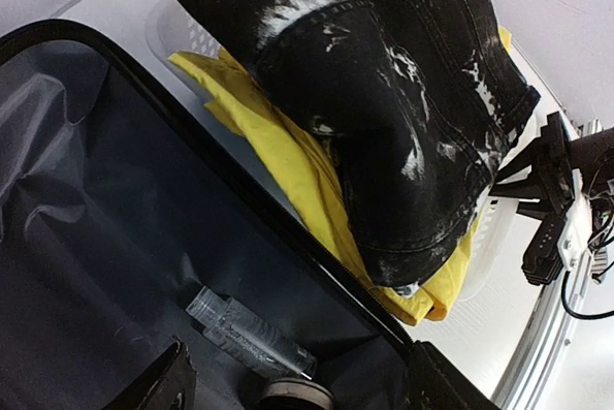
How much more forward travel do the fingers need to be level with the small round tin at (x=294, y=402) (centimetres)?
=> 7.7 cm
